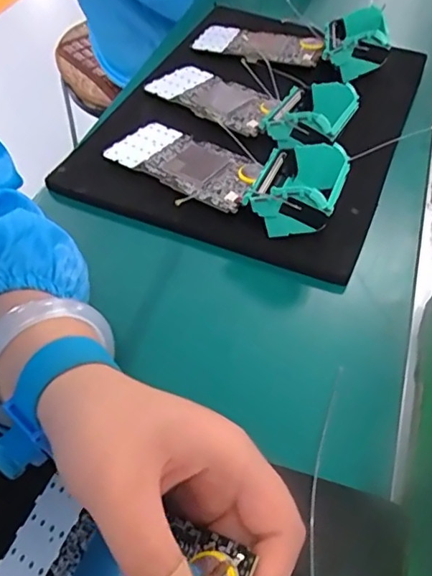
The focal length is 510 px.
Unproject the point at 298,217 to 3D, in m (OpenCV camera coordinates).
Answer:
(0.058, -0.049, 0.357)

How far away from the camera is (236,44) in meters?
0.55

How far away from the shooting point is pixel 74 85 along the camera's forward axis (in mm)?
1017

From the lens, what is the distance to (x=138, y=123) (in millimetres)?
460

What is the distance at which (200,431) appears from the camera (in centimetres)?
18.9

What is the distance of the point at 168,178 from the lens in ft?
1.34

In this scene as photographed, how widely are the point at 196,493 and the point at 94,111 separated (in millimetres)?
966

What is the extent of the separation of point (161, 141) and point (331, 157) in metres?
0.15

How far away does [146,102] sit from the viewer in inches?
19.00

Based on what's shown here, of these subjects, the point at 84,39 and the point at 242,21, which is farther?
the point at 84,39

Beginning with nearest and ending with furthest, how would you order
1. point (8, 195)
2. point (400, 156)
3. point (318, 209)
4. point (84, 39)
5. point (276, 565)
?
point (276, 565) < point (8, 195) < point (318, 209) < point (400, 156) < point (84, 39)

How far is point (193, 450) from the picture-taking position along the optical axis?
18.3 cm

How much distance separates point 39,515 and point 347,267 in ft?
0.82

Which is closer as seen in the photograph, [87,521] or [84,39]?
[87,521]

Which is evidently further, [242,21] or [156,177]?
[242,21]

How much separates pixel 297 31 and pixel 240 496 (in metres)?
0.54

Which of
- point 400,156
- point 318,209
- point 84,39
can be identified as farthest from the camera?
point 84,39

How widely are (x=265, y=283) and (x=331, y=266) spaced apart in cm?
4.9

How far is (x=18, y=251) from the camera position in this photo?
26.4cm

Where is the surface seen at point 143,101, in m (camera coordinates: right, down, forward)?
(-0.067, -0.172, 0.483)

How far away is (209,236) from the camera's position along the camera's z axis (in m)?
0.39

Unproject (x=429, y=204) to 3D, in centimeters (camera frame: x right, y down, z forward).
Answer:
(17.9, -7.0, 42.1)
